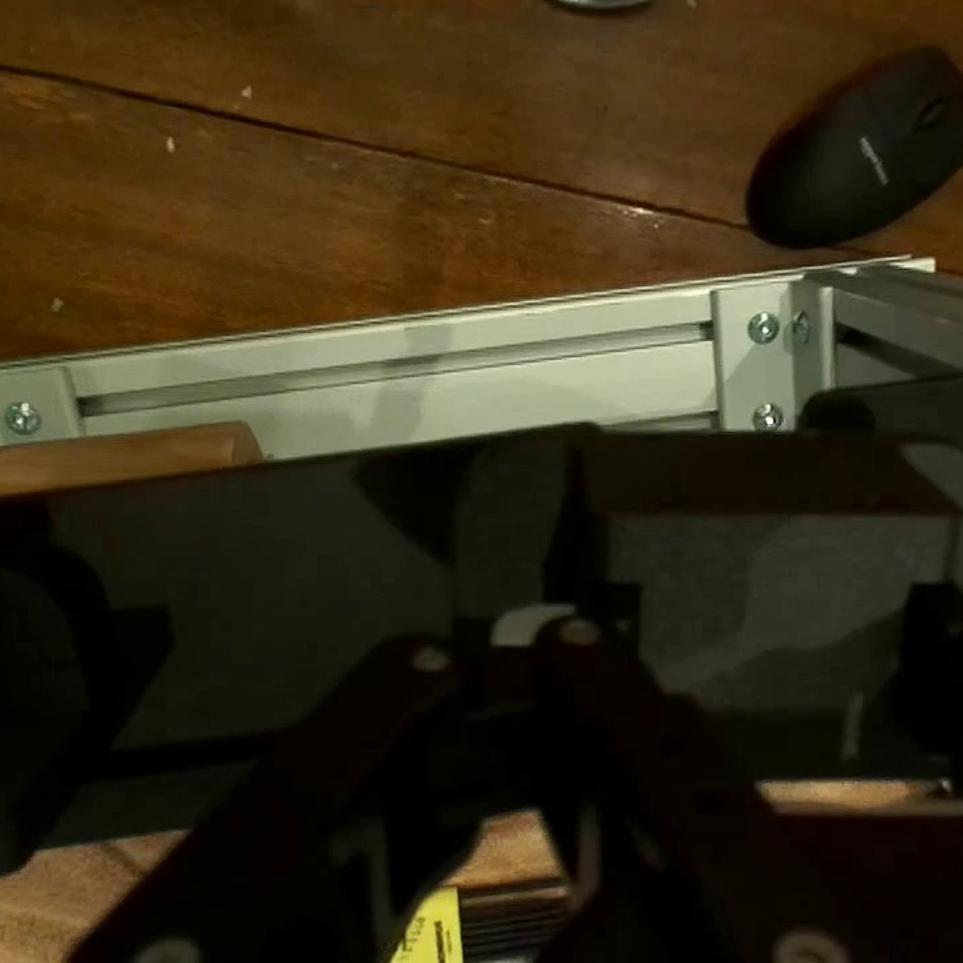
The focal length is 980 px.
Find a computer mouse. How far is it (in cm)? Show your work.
Pixel: (864, 158)
Edges: (823, 103), (904, 213)
Span in pixels = sqrt((904 - 823)^2 + (213 - 103)^2) = 137 px
Real span: about 6.0 cm
Distance = focal length * real span / span in pixels = 980 * 6.0 / 137 = 42.9 cm
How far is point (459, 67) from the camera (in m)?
0.427
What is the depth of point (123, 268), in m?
0.438
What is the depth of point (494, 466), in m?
0.175
